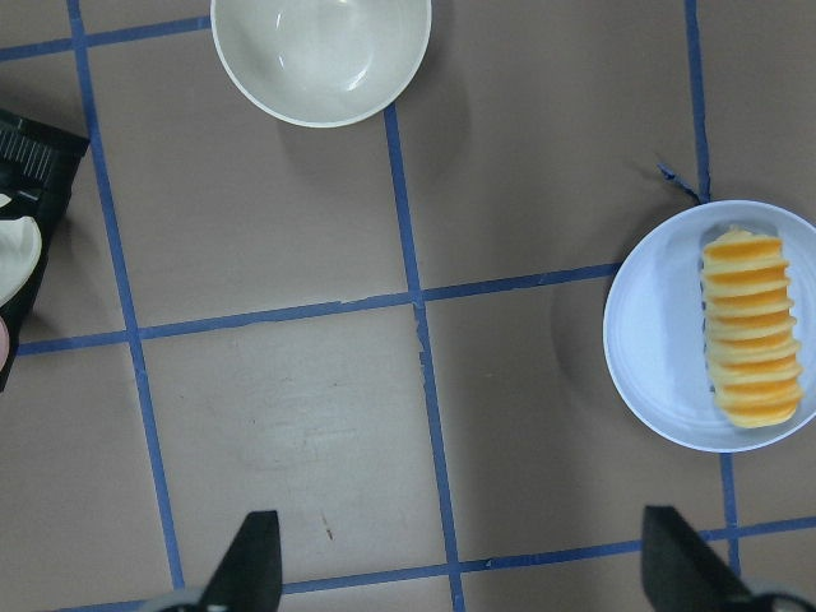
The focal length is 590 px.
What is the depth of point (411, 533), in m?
0.511
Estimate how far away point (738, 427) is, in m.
0.495
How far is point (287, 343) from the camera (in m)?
0.495
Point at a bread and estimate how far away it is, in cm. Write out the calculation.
Pixel: (752, 347)
Endpoints: (745, 231), (757, 426)
Size in pixels = sqrt((757 - 745)^2 + (426 - 231)^2) = 195 px
Physical size ≈ 15.1 cm
Depth = focal length * physical size / size in pixels = 590 * 15.1 / 195 = 45.7 cm
